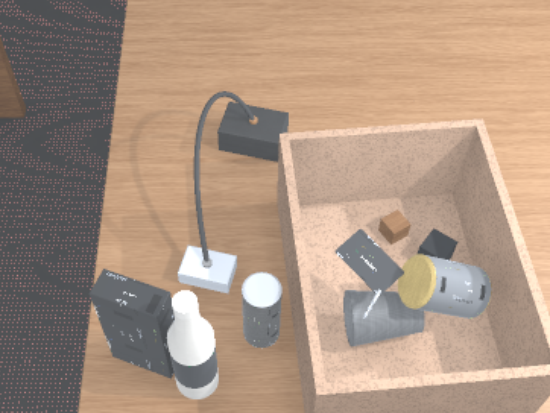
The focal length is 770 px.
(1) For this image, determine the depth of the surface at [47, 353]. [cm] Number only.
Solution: 201.9
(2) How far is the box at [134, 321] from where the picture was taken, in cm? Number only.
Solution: 95.7
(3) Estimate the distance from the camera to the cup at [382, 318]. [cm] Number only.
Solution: 105.9
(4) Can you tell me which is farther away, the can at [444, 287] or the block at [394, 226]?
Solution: block
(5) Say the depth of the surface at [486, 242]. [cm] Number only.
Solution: 112.4
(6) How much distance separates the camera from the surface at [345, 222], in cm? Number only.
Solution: 123.4
